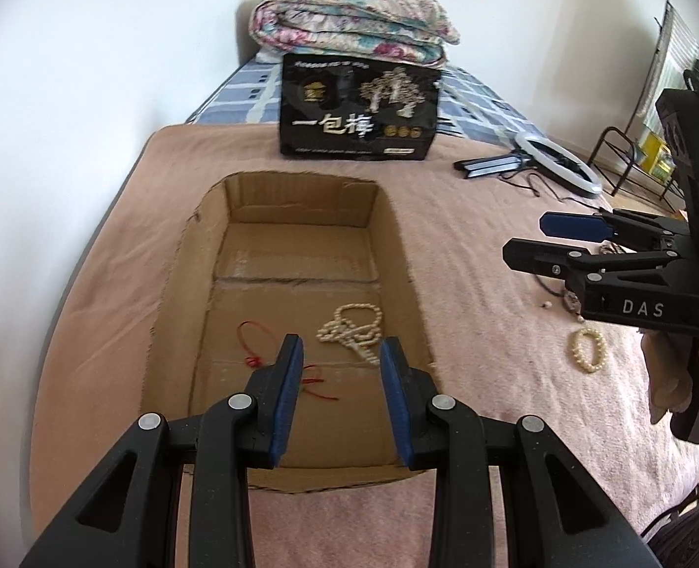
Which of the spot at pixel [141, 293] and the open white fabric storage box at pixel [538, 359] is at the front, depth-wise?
I don't see an open white fabric storage box.
Determine whether the spot at pixel [355, 481] is positioned farther from the camera than the spot at pixel [504, 326]. True or false?
false
